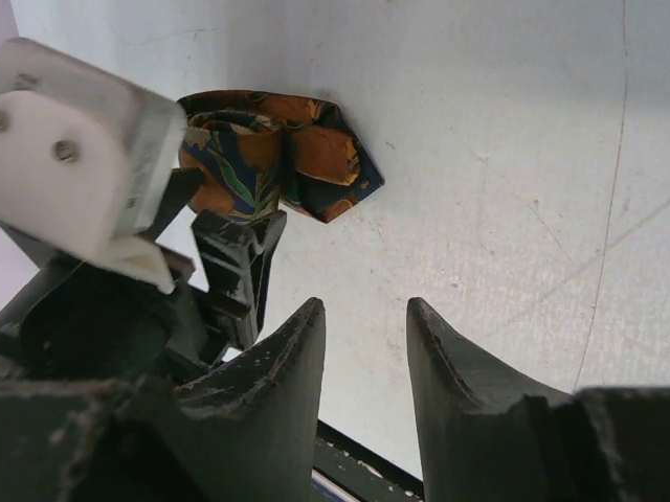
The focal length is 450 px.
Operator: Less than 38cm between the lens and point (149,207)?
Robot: Yes
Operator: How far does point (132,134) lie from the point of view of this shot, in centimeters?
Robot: 12.5cm
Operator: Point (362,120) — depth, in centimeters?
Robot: 26.9cm
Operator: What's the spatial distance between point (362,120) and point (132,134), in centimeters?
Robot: 16.7cm
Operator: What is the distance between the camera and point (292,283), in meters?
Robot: 0.361m
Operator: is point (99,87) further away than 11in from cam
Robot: No
